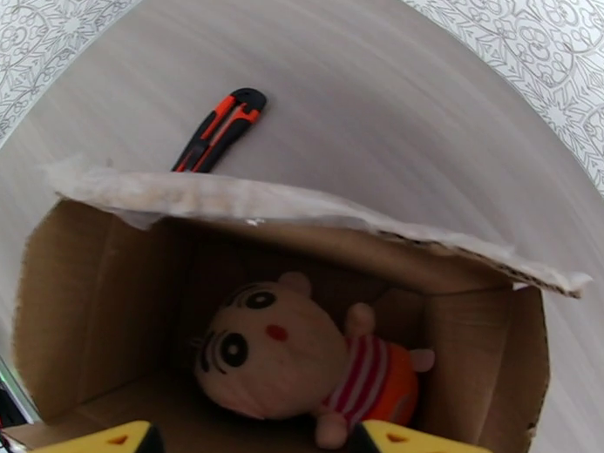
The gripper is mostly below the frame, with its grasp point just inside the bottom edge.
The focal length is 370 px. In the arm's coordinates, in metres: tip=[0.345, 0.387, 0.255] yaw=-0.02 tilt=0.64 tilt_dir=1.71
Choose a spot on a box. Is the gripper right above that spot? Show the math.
Box: pixel (117, 295)
Spot straight below the gripper: (289, 369)
Gap right in the image: about -0.104 m
Gap up in the image: about 0.045 m
Image right, in the arm's axes = (cos(yaw), sin(yaw)) = (cos(-0.02), sin(-0.02)) = (1.000, -0.020)
Image up, in the arm's axes = (-sin(yaw), cos(yaw)) = (0.020, 1.000)
Move = gap right * image right + gap up * image up = -0.104 * (1.000, -0.020) + 0.045 * (0.020, 1.000) = (-0.103, 0.047) m
Target = tip + move = (0.345, 0.387) + (-0.103, 0.047) = (0.242, 0.434) m
Length of the move = sqrt((-0.103)^2 + 0.047^2) = 0.113 m
Lined up (within 0.02 m)? 0.113 >= 0.02, so no
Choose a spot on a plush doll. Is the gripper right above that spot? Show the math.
Plush doll: pixel (274, 360)
Spot straight below the gripper: (289, 369)
Gap right in the image: about -0.009 m
Gap up in the image: about 0.006 m
Image right, in the arm's axes = (cos(yaw), sin(yaw)) = (cos(-0.02), sin(-0.02)) = (1.000, -0.020)
Image up, in the arm's axes = (-sin(yaw), cos(yaw)) = (0.020, 1.000)
Move = gap right * image right + gap up * image up = -0.009 * (1.000, -0.020) + 0.006 * (0.020, 1.000) = (-0.009, 0.006) m
Target = tip + move = (0.345, 0.387) + (-0.009, 0.006) = (0.336, 0.393) m
Length of the move = sqrt((-0.009)^2 + 0.006^2) = 0.011 m
Lined up (within 0.02 m)? 0.011 < 0.02, so yes
